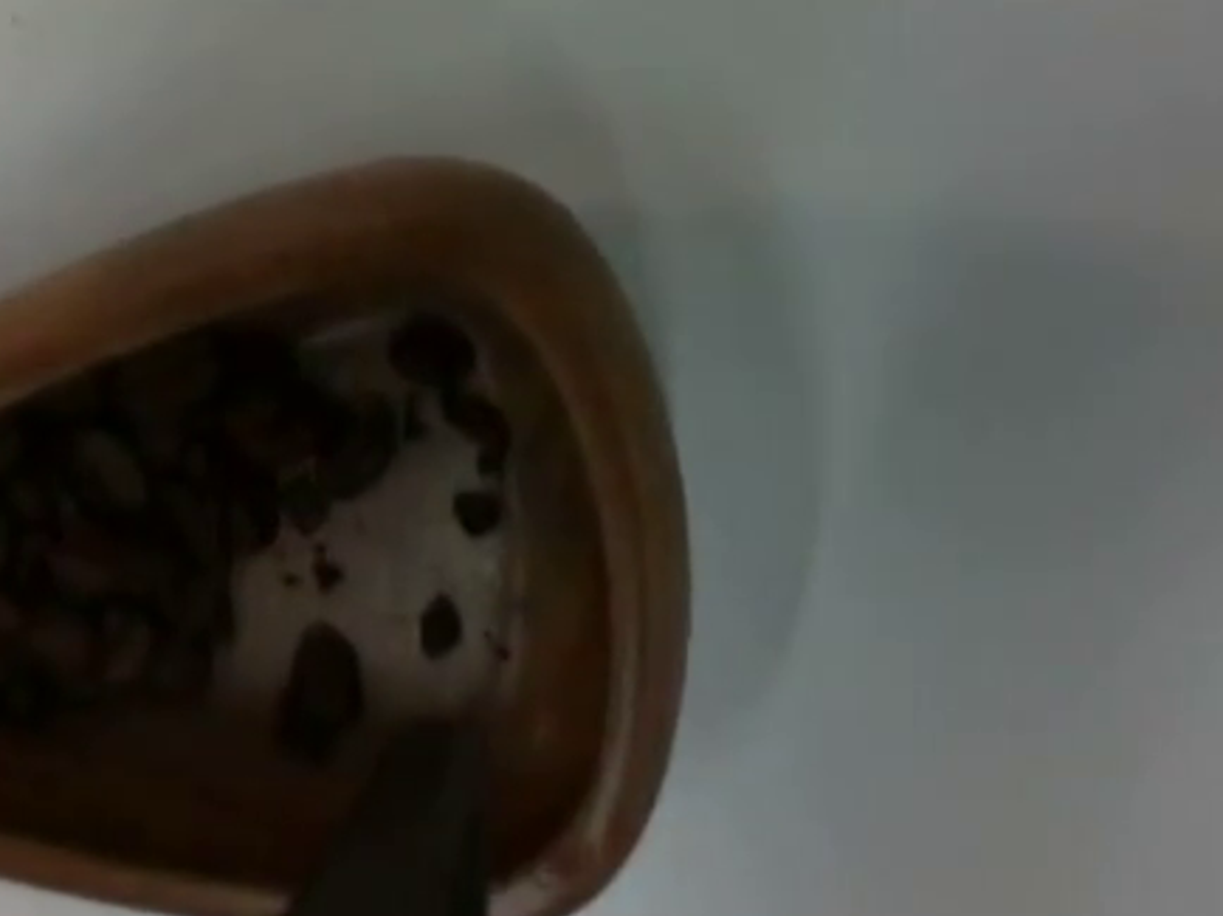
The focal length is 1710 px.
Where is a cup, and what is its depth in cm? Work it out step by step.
Pixel: (562, 331)
Opposite edges: (175, 914), (205, 213)
Apparent span = √((205 − 175)² + (914 − 213)²) = 702 px
True span ≈ 7.0 cm
Depth = focal length × true span / apparent span = 1710 × 7.0 / 702 = 17.1 cm
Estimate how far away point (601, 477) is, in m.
0.162
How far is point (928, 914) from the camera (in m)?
0.195
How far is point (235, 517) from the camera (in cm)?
18.1
